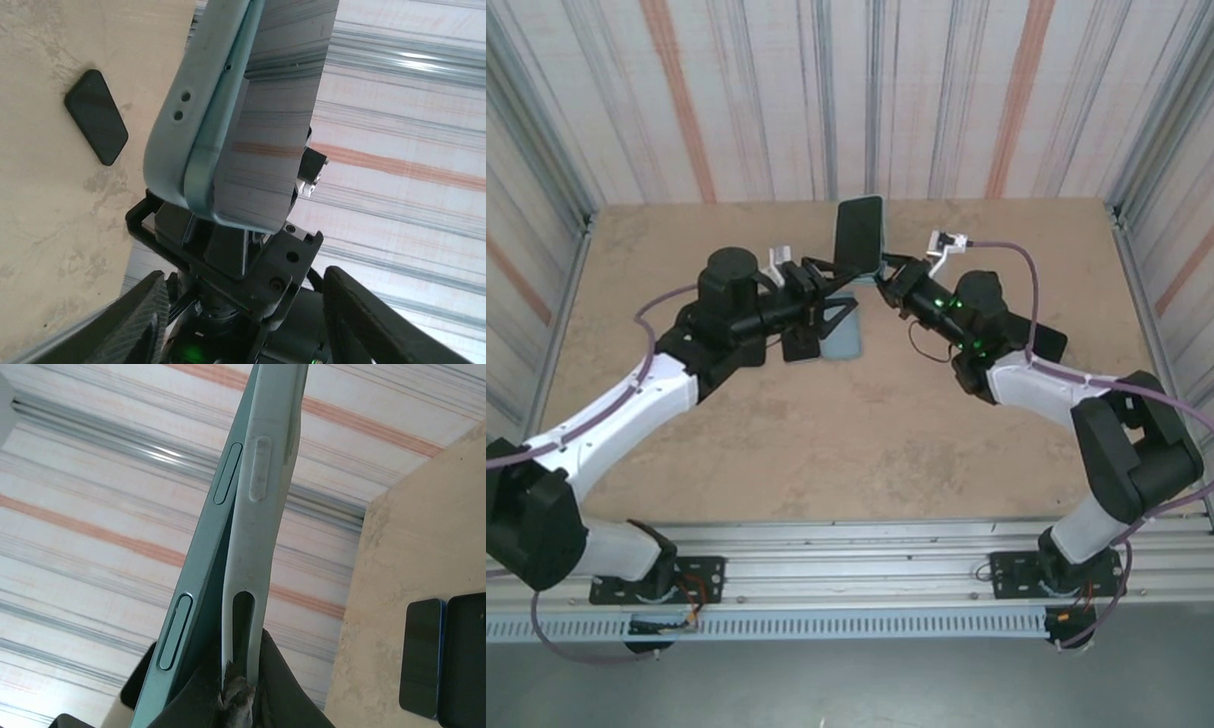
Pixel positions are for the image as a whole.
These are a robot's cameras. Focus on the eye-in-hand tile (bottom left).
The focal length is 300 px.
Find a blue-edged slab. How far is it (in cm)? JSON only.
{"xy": [424, 657], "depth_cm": 38.3}
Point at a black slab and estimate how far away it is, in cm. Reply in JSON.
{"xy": [466, 661], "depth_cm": 32.9}
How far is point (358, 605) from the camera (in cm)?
62.7
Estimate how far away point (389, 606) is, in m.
0.514
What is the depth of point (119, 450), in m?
0.781
